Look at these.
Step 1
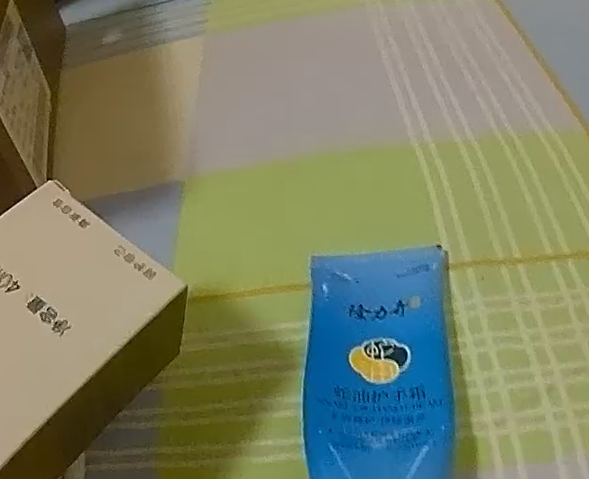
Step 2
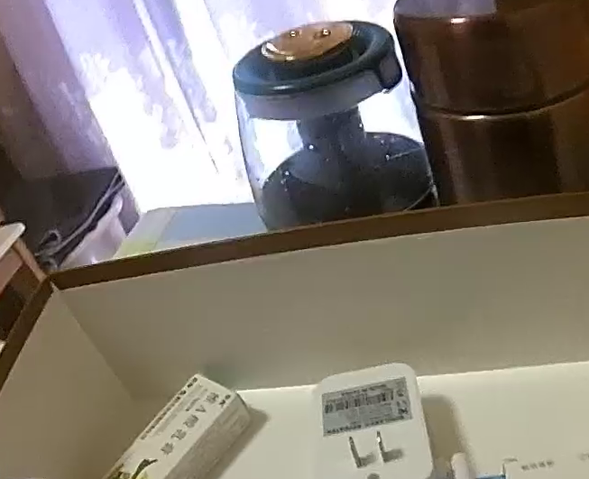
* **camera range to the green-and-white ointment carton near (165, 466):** 14.1 inches
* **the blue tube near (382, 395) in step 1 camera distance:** 5.9 inches
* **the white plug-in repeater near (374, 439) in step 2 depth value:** 12.3 inches
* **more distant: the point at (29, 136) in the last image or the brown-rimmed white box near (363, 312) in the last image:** the point at (29, 136) in the last image
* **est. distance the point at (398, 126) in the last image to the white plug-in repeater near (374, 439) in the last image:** 8.1 inches
